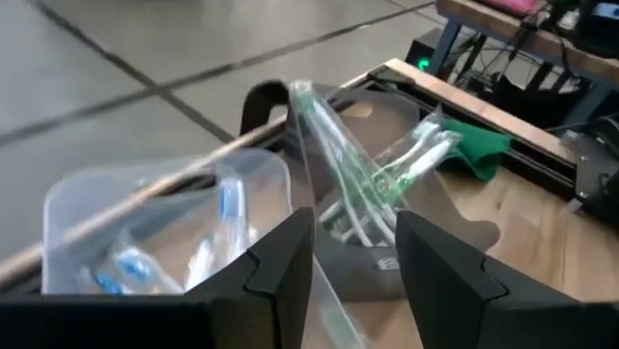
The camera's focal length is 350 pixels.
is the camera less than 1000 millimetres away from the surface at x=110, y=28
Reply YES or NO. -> NO.
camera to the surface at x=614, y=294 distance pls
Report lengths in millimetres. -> 334 millimetres.
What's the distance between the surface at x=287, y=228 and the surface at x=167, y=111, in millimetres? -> 1897 millimetres.
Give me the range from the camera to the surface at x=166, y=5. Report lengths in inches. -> 111.9 inches.
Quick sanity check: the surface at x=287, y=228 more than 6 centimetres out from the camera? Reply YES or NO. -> YES.
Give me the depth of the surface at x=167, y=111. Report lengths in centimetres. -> 181.2 centimetres.
